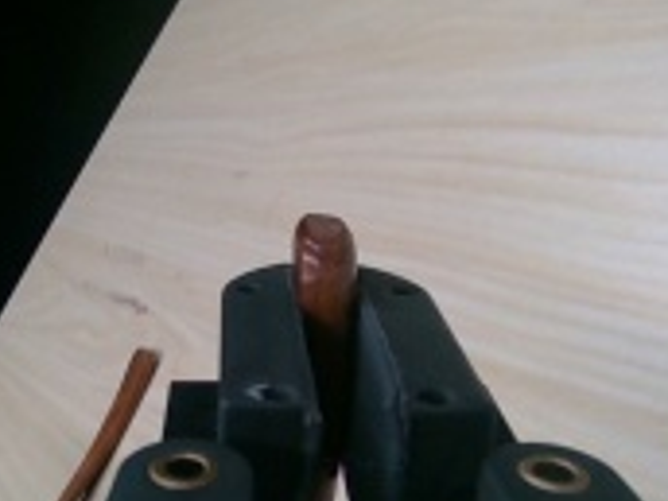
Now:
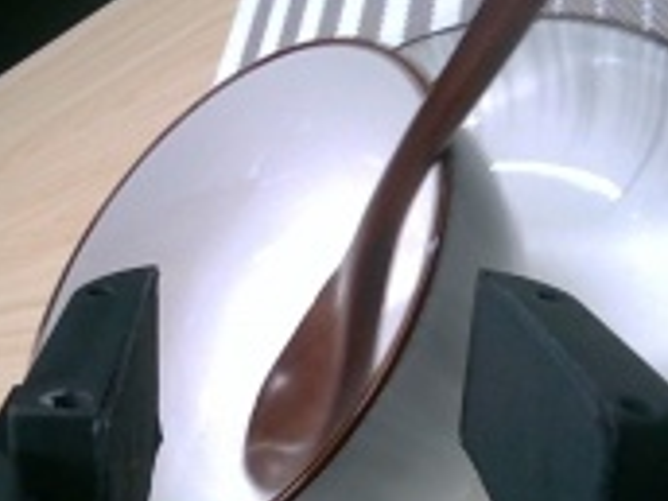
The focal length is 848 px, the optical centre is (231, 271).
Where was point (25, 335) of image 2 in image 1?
[534, 173]
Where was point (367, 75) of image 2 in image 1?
out of view
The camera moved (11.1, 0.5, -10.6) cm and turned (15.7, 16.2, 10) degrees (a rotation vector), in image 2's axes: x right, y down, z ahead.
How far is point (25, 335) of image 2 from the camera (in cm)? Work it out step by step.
Same point in image 1: (534, 173)
Lens distortion: small
Corrected for the turn = (534, 173) rotated by (-15.7, -16.2, -10) degrees = (282, 378)
Shift in x = 282 - 25 = 257 px
Pixels from centre = 282 - 231 = 51 px
Depth = (focal length × move right - pixels from centre × move ahead) / shift = (848 × 11.1 - 51 × (-10.6)) / 257 = (9412.8 - (-540.6)) / 257 = 9953.4 / 257 = 38.7 cm
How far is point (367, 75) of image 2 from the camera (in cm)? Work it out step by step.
Same point in image 1: out of view, so can't triangulate
Depth ≈ 16.7 cm
